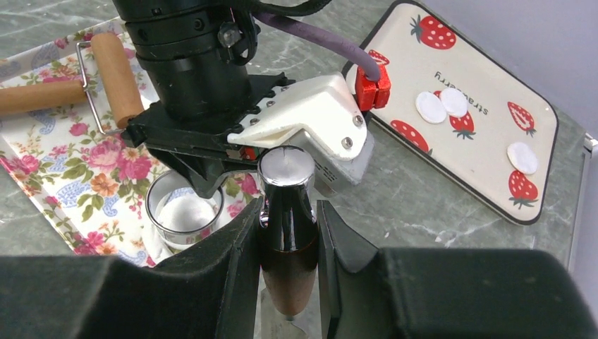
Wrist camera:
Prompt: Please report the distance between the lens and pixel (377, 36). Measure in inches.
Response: 19 inches

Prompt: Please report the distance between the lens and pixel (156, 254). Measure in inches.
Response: 11 inches

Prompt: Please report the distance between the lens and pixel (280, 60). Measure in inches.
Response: 16 inches

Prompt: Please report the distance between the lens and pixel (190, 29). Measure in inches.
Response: 6 inches

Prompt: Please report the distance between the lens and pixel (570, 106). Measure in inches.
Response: 22 inches

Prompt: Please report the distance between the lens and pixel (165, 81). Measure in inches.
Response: 7 inches

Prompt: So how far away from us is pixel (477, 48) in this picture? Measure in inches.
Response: 21 inches

